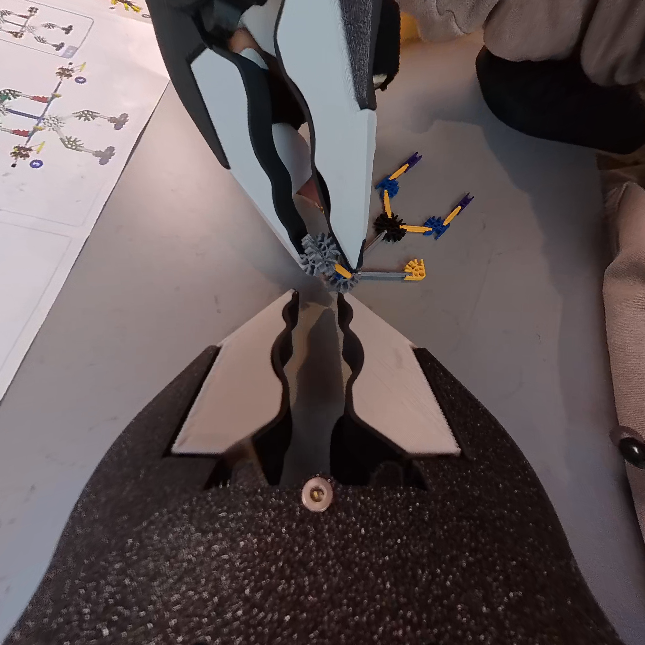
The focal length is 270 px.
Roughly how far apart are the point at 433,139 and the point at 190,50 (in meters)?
0.197

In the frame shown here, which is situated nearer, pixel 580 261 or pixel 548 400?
pixel 548 400

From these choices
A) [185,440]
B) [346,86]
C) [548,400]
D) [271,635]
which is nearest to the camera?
[271,635]

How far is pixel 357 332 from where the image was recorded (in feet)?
0.341

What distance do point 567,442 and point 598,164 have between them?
27.8cm

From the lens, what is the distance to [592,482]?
161 mm

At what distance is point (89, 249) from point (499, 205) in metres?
0.290

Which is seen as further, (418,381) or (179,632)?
(418,381)

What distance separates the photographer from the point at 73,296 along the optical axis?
0.146 meters

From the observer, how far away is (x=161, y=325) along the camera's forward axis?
0.149 m

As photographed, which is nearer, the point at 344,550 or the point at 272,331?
the point at 344,550

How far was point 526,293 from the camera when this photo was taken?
197 millimetres

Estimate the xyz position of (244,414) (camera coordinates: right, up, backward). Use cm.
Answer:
(-2.1, -2.4, -7.2)

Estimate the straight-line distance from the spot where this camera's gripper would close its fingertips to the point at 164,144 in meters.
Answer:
0.156

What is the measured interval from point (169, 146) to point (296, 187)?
0.105 metres

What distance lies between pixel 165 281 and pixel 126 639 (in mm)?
152

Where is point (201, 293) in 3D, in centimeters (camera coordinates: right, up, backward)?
(-7.1, 1.7, -15.8)

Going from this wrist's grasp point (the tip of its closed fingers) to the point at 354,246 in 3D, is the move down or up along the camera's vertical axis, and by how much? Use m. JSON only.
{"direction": "up", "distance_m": 0.022}

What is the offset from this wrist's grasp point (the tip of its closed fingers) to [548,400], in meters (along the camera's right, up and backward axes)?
(0.145, -0.064, -0.021)

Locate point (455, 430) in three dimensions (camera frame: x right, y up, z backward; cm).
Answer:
(3.4, -2.7, -6.8)

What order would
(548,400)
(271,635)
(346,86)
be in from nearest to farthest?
(271,635) < (346,86) < (548,400)

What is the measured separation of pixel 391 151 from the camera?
0.219 m

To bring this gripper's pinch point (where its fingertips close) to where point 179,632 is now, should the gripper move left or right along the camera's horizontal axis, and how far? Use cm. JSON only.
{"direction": "left", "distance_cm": 2.0}

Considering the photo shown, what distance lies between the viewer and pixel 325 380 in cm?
15.5

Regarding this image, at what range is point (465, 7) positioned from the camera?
174mm

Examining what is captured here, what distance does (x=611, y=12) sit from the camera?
0.466 feet

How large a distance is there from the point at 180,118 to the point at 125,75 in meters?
0.054
